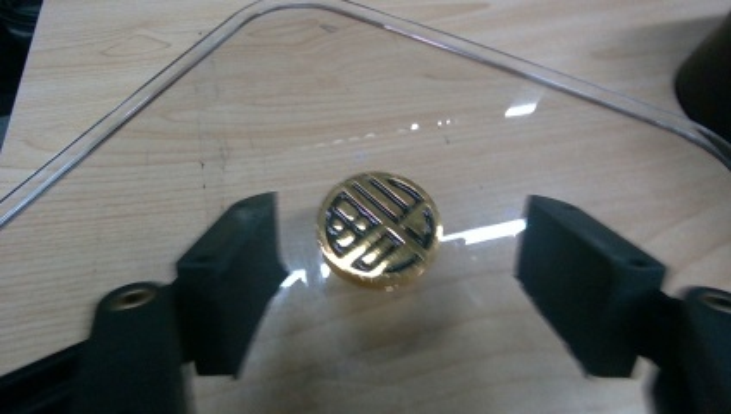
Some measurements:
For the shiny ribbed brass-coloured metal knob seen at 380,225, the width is 3.2 cm.
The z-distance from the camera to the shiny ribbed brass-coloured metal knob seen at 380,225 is 9.9 cm.
